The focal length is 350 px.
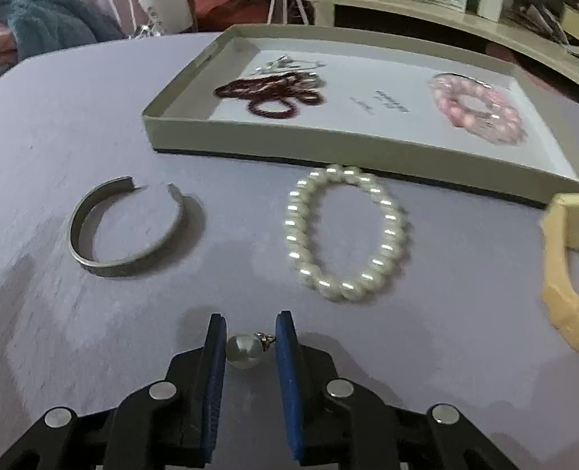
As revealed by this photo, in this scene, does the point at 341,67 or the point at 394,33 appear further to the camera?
the point at 394,33

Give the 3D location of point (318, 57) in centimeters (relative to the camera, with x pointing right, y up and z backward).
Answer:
(3.2, 17.0, -30.1)

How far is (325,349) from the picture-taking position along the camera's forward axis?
129mm

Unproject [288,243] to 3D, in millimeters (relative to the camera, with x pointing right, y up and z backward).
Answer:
(0, -4, -158)

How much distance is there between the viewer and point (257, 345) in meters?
0.12

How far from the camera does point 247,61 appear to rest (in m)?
0.30

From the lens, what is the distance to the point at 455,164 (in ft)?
0.56

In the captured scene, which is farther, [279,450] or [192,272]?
[192,272]

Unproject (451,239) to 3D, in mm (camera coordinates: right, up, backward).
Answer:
(83, -2, -163)

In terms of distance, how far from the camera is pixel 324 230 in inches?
6.54

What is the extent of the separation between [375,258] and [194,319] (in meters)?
0.08

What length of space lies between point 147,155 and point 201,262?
0.10 m

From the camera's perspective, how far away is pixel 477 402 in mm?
112

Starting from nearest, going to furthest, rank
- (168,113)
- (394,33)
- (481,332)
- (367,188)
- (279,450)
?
(279,450)
(481,332)
(367,188)
(168,113)
(394,33)

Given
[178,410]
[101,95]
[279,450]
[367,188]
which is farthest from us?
[101,95]

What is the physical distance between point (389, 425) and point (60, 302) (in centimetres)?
15.2

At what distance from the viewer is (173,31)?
56.4cm

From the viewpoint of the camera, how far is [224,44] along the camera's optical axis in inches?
11.37

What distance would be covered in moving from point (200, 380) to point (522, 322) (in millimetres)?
142

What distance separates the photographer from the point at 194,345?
0.13m

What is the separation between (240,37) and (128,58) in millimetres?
144

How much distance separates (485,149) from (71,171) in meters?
0.29

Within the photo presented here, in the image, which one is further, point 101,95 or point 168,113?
point 101,95
